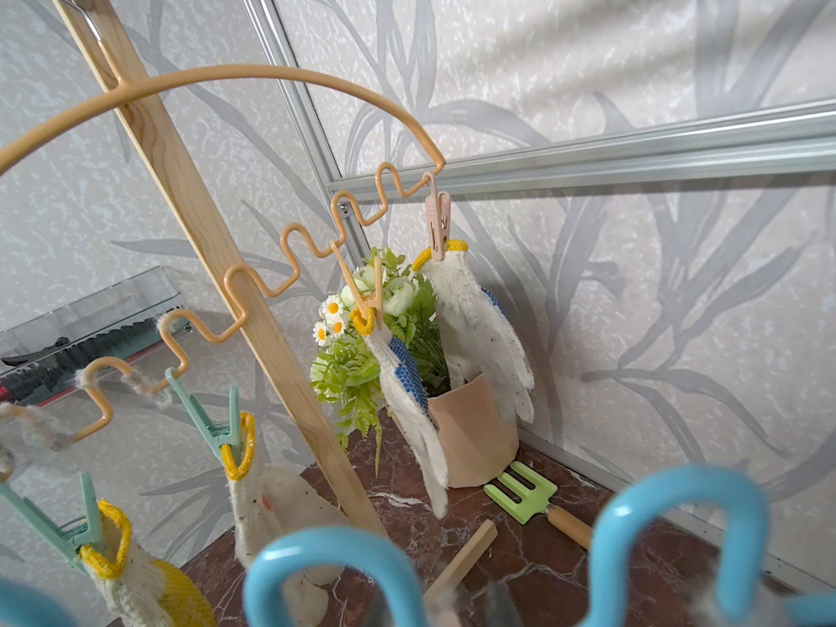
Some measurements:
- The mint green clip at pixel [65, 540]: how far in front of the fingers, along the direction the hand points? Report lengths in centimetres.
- Close to 10.6 cm.
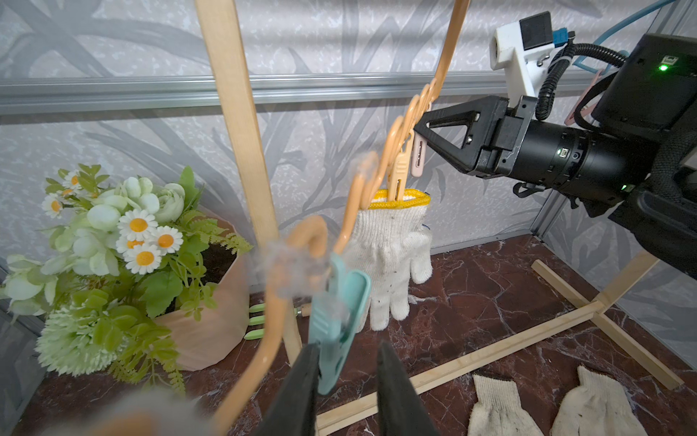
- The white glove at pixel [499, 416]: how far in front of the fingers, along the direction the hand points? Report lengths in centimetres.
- Close to 14.3 cm.
